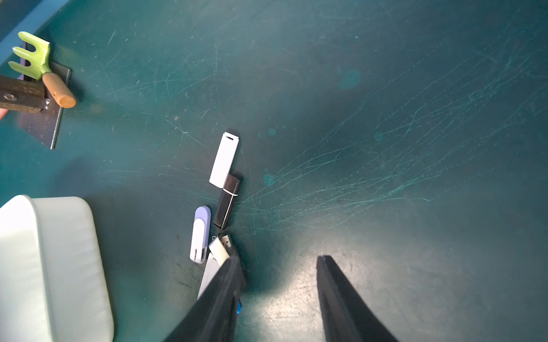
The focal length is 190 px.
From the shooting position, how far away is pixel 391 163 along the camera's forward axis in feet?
0.53

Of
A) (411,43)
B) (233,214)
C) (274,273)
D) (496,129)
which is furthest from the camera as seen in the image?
(233,214)

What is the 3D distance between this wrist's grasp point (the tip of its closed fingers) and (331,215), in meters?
0.10

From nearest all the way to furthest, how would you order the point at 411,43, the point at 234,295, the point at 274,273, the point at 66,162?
the point at 234,295, the point at 411,43, the point at 274,273, the point at 66,162

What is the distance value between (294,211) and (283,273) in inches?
2.31

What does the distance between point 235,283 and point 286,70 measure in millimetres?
185

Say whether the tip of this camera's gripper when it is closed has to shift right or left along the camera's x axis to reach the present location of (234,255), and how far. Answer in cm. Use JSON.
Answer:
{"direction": "left", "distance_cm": 4.2}

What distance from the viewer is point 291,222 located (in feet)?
0.63

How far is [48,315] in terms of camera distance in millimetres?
221

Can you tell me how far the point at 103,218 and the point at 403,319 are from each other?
39.7cm

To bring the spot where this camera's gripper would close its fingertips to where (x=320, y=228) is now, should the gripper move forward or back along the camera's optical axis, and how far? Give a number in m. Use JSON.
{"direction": "forward", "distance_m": 0.086}

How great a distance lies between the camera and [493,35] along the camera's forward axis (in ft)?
0.47

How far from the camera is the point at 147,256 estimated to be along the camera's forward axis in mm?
260

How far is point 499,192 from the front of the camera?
5.43 inches

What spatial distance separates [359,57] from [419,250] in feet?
0.53

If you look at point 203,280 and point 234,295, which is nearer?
point 234,295

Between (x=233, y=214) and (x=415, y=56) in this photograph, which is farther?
(x=233, y=214)

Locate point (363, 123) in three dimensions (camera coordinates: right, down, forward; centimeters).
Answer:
(8.1, -3.3, 17.2)

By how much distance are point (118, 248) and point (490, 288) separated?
0.41 m

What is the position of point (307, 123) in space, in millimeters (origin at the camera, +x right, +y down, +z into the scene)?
(34, -36, 190)

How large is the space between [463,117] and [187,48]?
0.30 meters

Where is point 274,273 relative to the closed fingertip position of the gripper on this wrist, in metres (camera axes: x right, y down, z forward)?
(0.001, 0.054, 0.100)

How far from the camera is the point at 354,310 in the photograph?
61 mm

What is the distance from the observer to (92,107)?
0.32m

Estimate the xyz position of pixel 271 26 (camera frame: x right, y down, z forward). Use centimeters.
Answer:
(-0.2, -13.9, 20.9)

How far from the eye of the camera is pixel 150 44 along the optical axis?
277mm

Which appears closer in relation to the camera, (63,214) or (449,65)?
(449,65)
